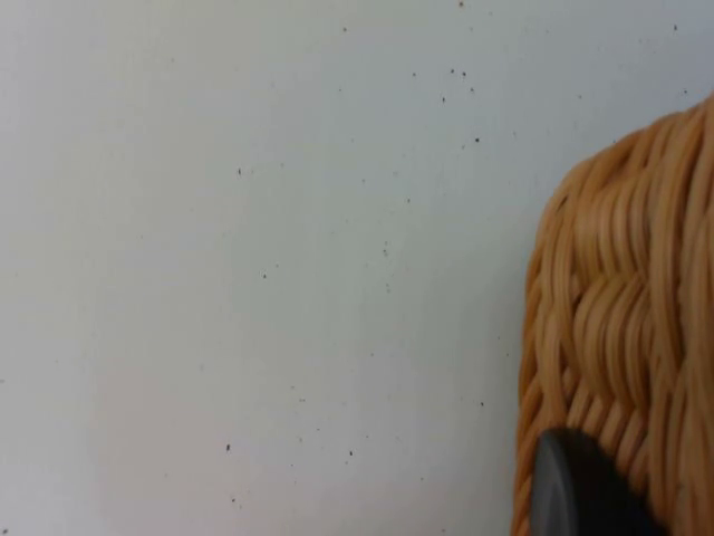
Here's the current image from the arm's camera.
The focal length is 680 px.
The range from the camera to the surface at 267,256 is 17.9 cm.
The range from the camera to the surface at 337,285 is 18.4 cm.
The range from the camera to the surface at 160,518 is 17.2 cm.
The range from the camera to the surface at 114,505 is 16.8 cm.
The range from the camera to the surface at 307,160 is 18.1 cm.
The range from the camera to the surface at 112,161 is 16.2 cm.
